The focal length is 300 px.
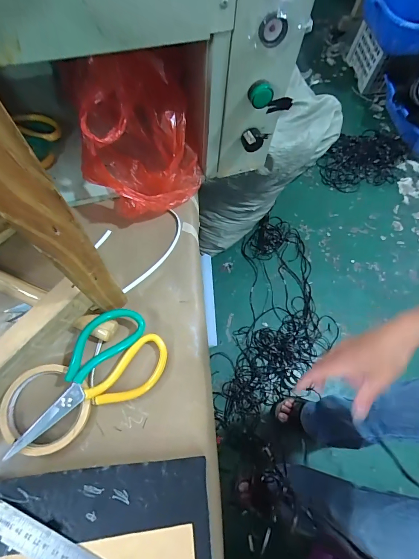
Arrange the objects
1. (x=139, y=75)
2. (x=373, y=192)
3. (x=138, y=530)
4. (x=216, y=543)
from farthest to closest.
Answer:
(x=373, y=192)
(x=139, y=75)
(x=216, y=543)
(x=138, y=530)

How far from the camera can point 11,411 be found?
342 mm

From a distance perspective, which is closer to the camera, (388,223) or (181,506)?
(181,506)

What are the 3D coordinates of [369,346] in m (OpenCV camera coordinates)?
(0.188, 0.079, 0.356)

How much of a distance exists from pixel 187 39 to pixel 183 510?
0.462 metres

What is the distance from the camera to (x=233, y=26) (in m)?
0.297

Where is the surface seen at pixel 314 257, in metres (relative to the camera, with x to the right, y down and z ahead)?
(0.423, -0.091, 1.226)

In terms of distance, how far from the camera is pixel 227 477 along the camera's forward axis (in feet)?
2.924

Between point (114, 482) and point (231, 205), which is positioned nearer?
point (114, 482)

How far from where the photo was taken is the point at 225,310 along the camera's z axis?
112.1 centimetres

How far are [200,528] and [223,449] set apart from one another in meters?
0.692

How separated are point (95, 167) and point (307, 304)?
93.4 centimetres

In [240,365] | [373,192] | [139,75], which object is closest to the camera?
[139,75]

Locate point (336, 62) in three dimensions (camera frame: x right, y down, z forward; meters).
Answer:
(0.681, -1.163, 1.624)

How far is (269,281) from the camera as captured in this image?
1171 mm

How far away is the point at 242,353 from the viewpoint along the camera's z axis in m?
1.061

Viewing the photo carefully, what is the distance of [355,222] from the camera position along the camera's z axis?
1.277m

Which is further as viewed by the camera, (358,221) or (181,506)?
(358,221)

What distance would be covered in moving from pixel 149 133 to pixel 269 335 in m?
0.832

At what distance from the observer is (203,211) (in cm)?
110.3

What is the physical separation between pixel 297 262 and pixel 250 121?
0.865 meters

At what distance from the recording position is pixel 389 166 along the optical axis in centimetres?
136.1

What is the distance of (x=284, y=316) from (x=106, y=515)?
907 millimetres
